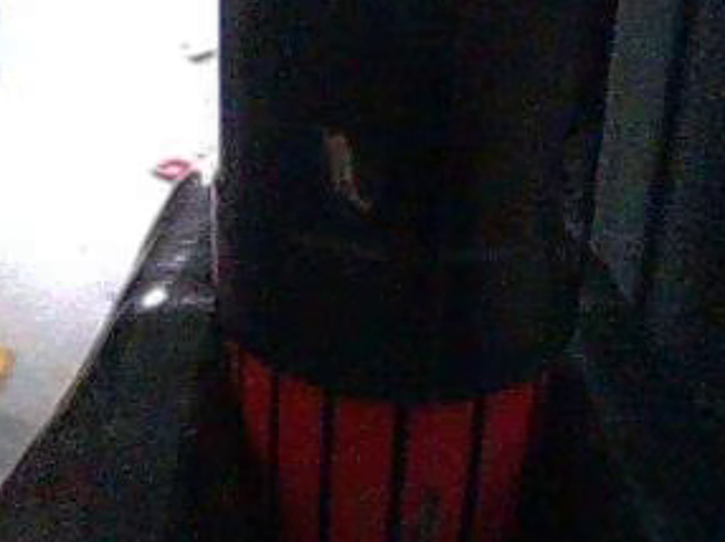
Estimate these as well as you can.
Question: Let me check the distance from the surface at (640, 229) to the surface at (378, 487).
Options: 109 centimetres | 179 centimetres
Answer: 109 centimetres

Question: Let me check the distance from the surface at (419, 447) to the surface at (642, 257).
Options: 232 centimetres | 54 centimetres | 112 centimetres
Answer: 112 centimetres

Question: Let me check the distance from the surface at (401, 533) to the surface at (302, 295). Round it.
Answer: 2 centimetres

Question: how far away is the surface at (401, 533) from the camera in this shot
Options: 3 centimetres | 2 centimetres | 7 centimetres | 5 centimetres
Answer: 7 centimetres

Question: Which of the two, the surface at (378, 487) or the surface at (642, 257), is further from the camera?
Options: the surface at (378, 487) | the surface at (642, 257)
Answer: the surface at (642, 257)

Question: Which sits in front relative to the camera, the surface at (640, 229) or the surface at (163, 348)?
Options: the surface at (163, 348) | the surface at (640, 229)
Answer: the surface at (163, 348)

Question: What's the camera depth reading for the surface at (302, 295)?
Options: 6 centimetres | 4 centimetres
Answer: 6 centimetres

